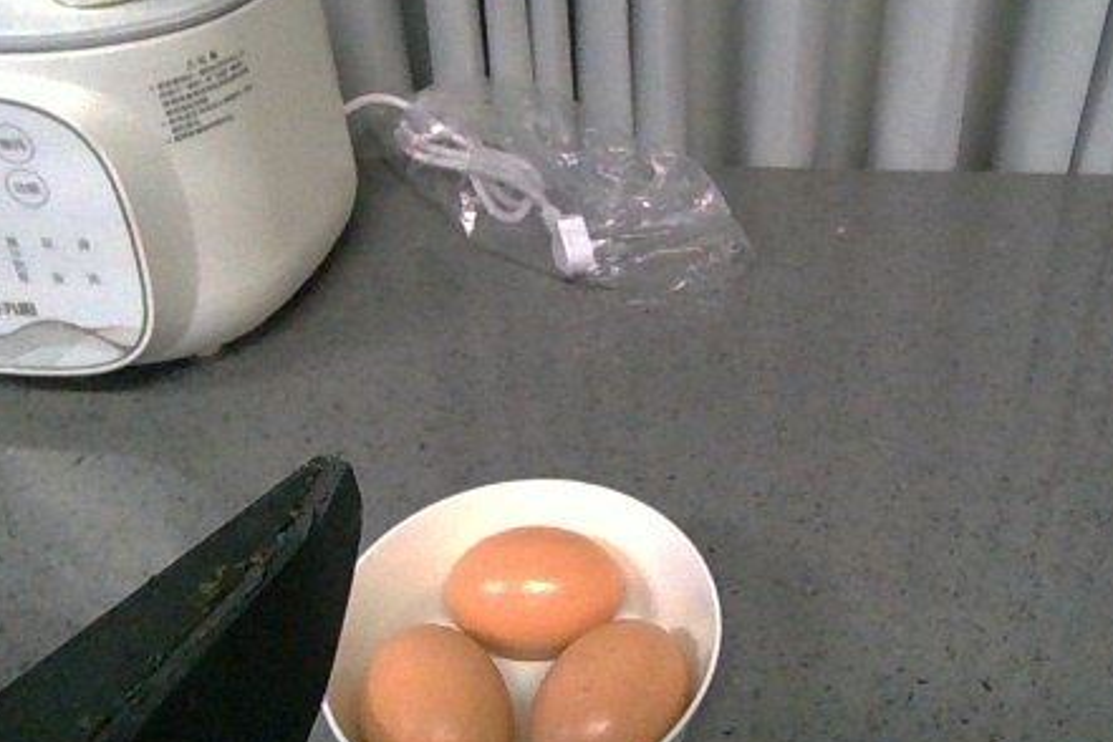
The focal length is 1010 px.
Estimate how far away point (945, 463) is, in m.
0.42
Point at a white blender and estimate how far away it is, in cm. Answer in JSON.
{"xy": [107, 175], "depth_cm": 39.1}
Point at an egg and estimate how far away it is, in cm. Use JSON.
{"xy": [440, 718], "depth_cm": 27.5}
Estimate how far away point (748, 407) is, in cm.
45.9
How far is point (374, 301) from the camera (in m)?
0.53
